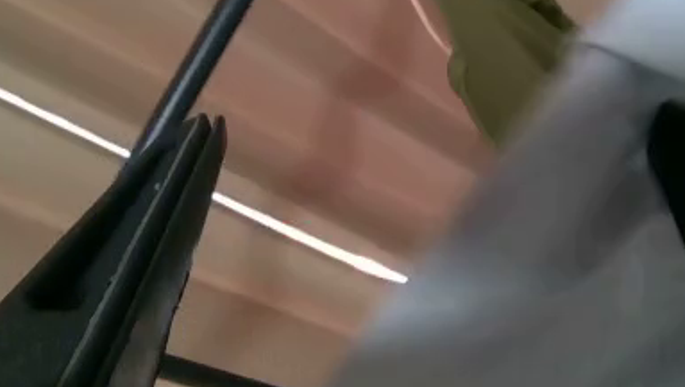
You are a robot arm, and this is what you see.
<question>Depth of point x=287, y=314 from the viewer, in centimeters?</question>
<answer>88.5 cm</answer>
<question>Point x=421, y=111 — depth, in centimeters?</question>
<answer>87.2 cm</answer>
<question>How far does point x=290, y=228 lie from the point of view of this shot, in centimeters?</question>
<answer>80.8 cm</answer>
